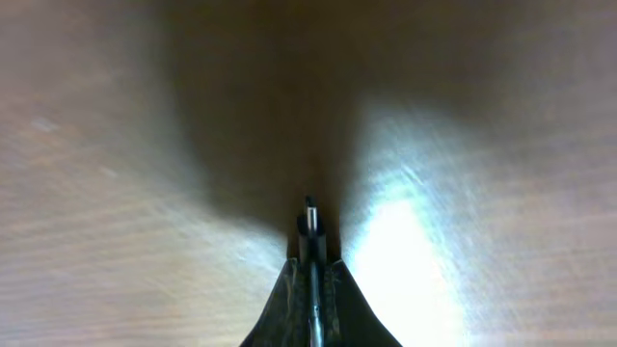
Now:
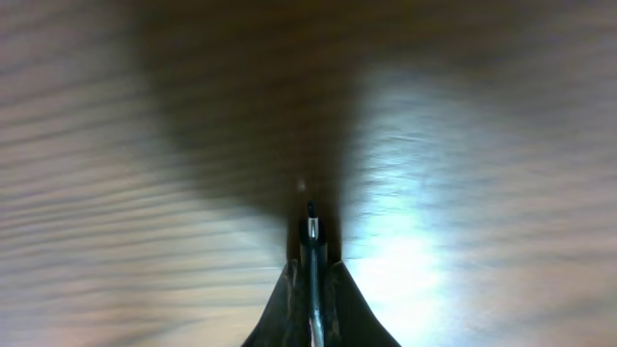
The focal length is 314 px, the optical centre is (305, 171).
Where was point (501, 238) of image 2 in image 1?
[486, 330]
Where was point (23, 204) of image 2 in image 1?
[116, 296]
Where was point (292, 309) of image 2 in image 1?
on the gripper
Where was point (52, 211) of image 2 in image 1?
[136, 301]
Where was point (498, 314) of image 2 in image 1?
out of view
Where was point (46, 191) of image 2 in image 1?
[136, 288]
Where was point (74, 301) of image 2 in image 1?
out of view
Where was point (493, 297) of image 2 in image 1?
out of view
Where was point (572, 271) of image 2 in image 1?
out of view
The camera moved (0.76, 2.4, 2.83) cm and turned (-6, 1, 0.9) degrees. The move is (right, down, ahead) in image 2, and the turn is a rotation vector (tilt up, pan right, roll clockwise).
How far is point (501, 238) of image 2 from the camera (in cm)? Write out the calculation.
Same point in image 1: (486, 330)
Lens distortion: small
Corrected for the turn = (486, 330) rotated by (6, -1, -0.9) degrees = (473, 287)
Parallax in y = 287 - 238 = 49 px
Pixels from centre = 287 - 171 = 116 px
Depth = (focal length * move down - pixels from centre * move ahead) / parallax = (314 * 2.4 - 116 * 2.83) / 49 = (753.6 - 328.28) / 49 = 425.32 / 49 = 8.7 cm
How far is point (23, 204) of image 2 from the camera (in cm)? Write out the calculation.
Same point in image 1: (116, 296)
Lens distortion: small
Corrected for the turn = (116, 296) rotated by (6, -1, -0.9) degrees = (117, 263)
Parallax in x = 117 - 23 = 94 px
Pixels from centre = 117 - 305 = -188 px
Depth = (focal length * move right - pixels from centre * move ahead) / parallax = (314 * 0.76 - (-188) * 2.83) / 94 = (238.64 - (-532.04)) / 94 = 770.68 / 94 = 8.2 cm
